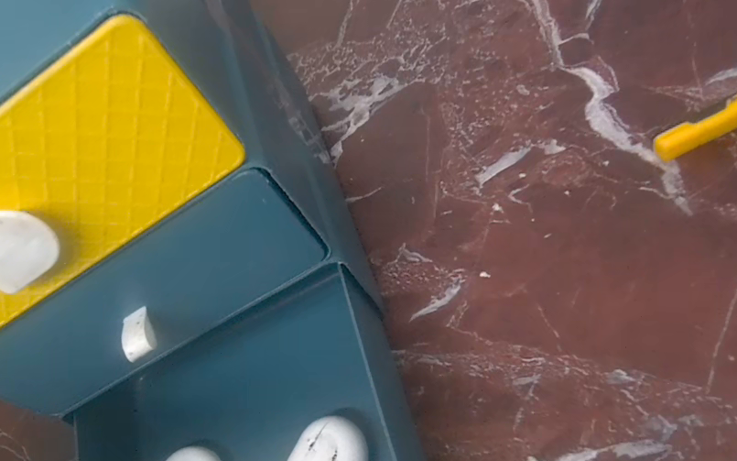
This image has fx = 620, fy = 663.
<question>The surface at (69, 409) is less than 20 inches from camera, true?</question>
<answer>yep</answer>
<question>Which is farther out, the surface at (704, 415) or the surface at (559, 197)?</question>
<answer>the surface at (559, 197)</answer>
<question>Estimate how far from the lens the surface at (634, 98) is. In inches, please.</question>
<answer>approximately 14.8 inches</answer>
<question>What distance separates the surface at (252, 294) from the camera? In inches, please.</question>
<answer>approximately 11.9 inches</answer>
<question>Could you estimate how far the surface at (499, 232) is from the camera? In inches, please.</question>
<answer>approximately 14.4 inches</answer>
